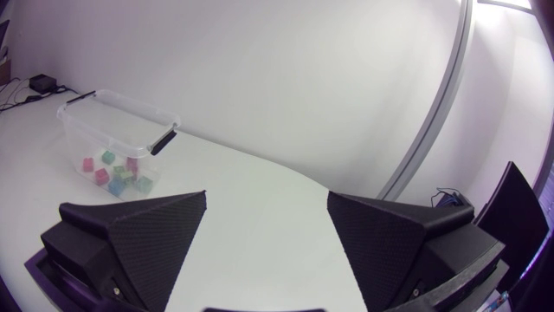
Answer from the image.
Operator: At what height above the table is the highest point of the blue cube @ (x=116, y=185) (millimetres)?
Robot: 60
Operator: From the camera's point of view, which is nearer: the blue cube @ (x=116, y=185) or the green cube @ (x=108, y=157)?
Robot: green cube
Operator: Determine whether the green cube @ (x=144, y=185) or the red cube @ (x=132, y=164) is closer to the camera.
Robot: red cube
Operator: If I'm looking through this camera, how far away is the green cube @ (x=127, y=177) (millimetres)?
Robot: 311
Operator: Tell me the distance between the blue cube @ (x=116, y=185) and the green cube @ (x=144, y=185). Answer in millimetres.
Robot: 85
